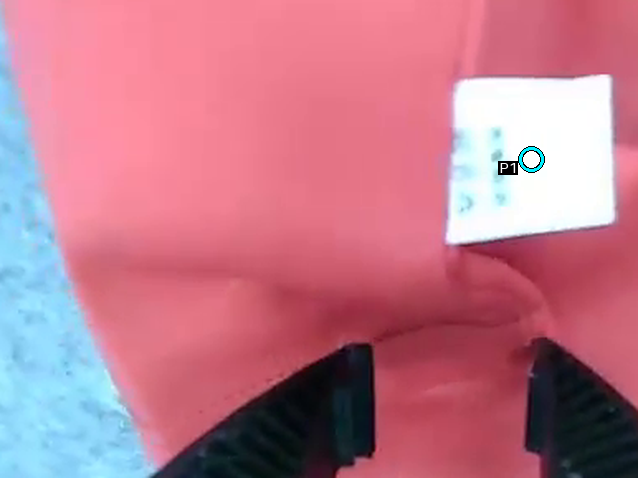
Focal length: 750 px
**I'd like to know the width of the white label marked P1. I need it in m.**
Approx. 0.026 m

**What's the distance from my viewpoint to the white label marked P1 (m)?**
Approx. 0.124 m

